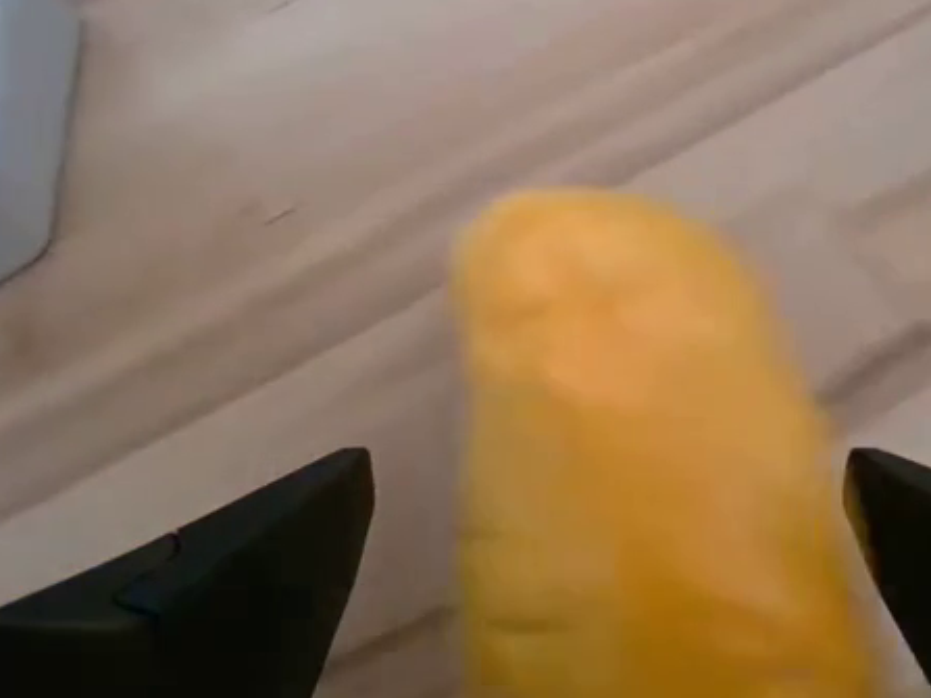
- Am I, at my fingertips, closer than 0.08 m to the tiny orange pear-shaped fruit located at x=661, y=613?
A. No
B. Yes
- B.
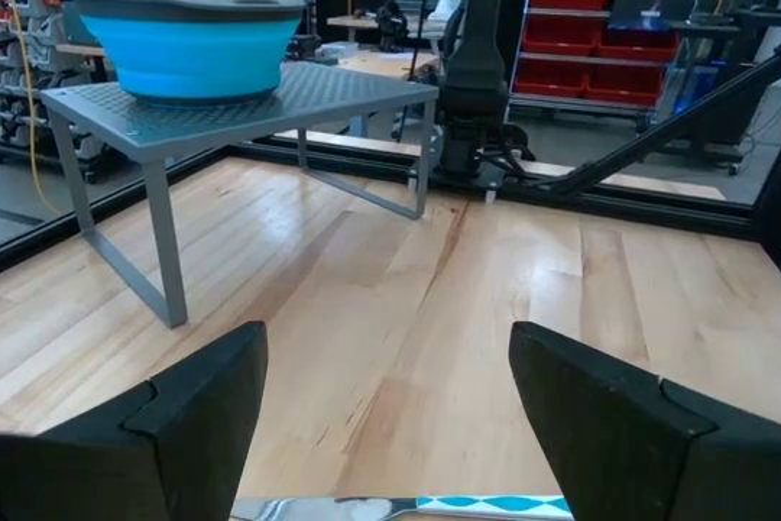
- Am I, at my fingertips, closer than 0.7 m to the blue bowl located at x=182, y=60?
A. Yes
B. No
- A.
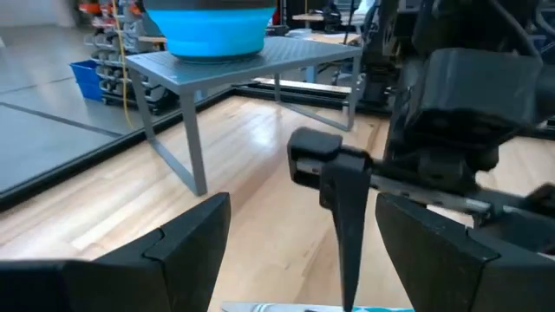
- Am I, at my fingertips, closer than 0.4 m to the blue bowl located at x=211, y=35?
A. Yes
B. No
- A.
